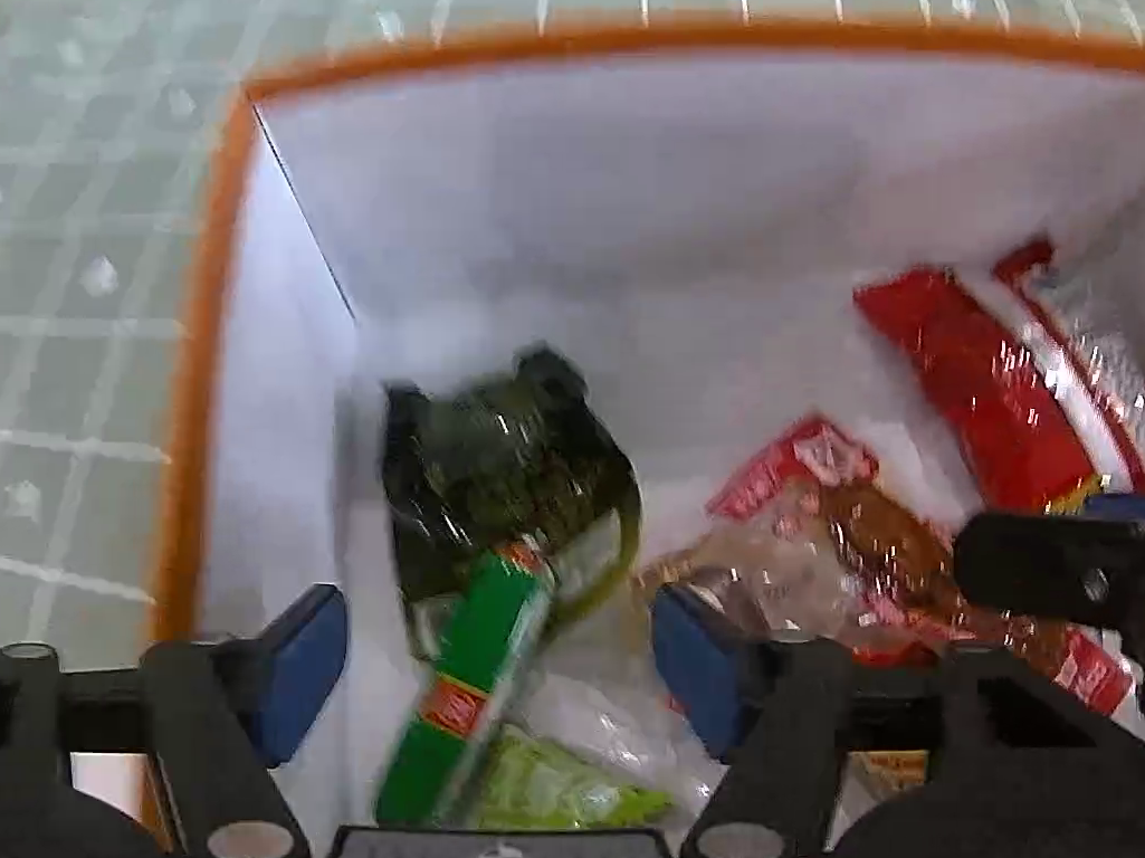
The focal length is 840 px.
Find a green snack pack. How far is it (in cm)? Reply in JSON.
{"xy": [497, 622], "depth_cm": 20.7}
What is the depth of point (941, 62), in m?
0.180
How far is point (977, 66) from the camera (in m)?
0.180
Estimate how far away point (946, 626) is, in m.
0.189
